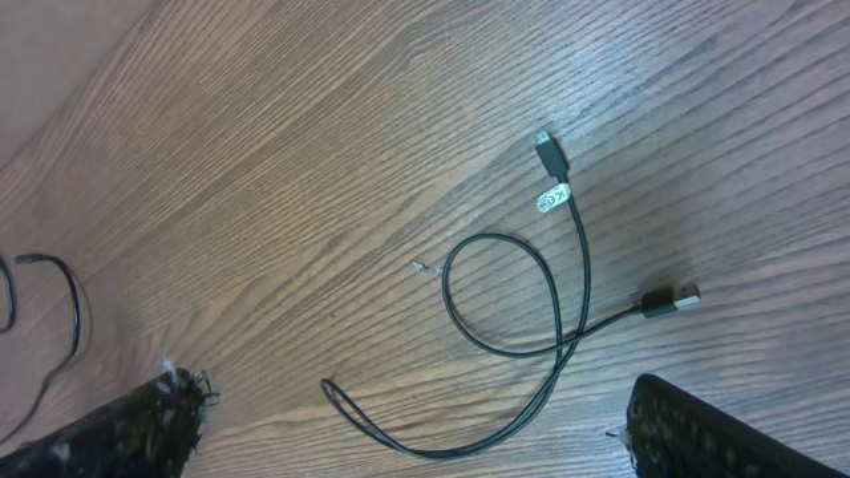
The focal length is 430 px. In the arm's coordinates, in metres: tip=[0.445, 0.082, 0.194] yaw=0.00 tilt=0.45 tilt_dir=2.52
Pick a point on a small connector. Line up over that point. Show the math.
Small connector: at (668, 299)
Where the gripper would land: (535, 241)
Error right in the picture ≈ 0.077 m
Error up in the picture ≈ -0.027 m
Picture right, in the arm's axes = (cos(yaw), sin(yaw)) = (cos(0.00), sin(0.00)) = (1.000, 0.000)
Picture up, in the arm's axes = (-sin(yaw), cos(yaw)) = (0.000, 1.000)
Move = error right × picture right + error up × picture up = 0.077 × (1.000, 0.000) + (-0.027) × (0.000, 1.000) = (0.077, -0.027) m
Goal = tip + move = (0.445, 0.082) + (0.077, -0.027) = (0.522, 0.055) m
Distance to move = √(0.077² + (-0.027)²) = 0.082 m
Lined up before moving (within 0.02 m)? 0.082 ≥ 0.02, so no
